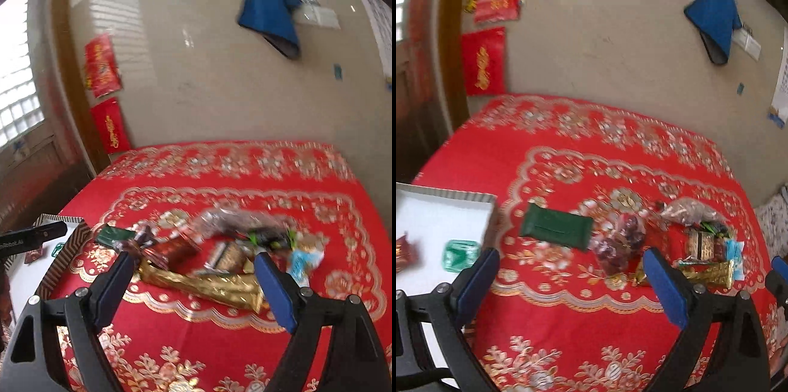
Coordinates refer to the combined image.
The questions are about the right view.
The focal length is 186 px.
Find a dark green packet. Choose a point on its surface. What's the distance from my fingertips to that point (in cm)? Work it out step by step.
Where the fingertips would meet: pixel (570, 247), depth ≈ 13.1 cm
Dark green packet: pixel (556, 226), depth ≈ 24.2 cm
Ahead = object depth - fingertip depth = 24.2 - 13.1 = 11.1 cm
Right of the fingertips ≈ -1.8 cm
Down from the fingertips ≈ 0.1 cm
Distance = √(ahead² + right² + down²) = √(11.1² + (-1.8)² + 0.1²) = 11.2 cm
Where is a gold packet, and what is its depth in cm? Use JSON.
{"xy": [709, 273], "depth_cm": 18.8}
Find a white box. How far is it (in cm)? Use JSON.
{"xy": [431, 217], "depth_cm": 22.5}
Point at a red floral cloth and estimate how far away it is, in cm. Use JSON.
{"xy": [573, 332], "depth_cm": 16.9}
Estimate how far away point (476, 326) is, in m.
0.154
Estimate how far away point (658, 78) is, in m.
0.454
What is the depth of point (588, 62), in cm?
45.5
